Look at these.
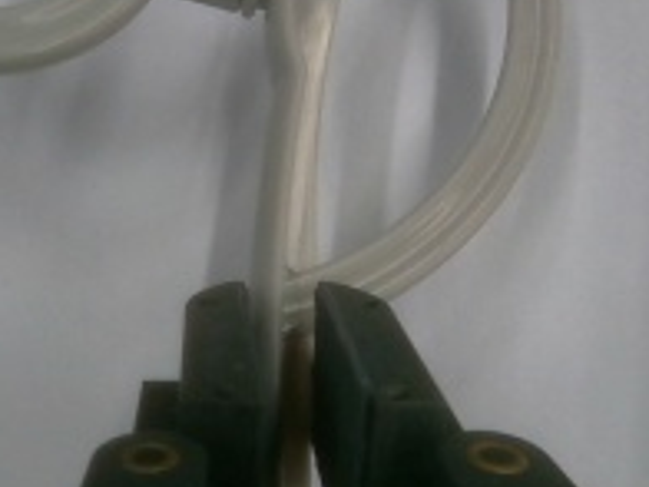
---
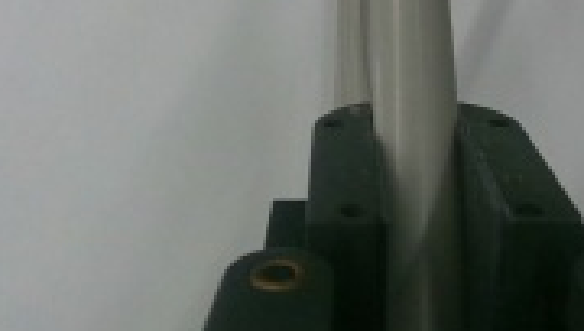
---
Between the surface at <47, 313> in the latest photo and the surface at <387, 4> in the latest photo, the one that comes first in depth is the surface at <387, 4> in the latest photo.
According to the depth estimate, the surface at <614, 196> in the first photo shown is 0.152 metres from the camera.
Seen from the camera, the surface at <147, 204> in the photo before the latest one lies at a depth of 0.143 metres.
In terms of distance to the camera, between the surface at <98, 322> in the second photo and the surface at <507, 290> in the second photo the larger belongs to the surface at <98, 322> in the second photo.
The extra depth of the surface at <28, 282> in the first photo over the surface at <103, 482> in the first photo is 0.072 metres.
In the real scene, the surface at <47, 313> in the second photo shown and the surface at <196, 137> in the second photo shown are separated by 0.064 metres, point to point.
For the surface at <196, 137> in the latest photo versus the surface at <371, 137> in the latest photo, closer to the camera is the surface at <371, 137> in the latest photo.
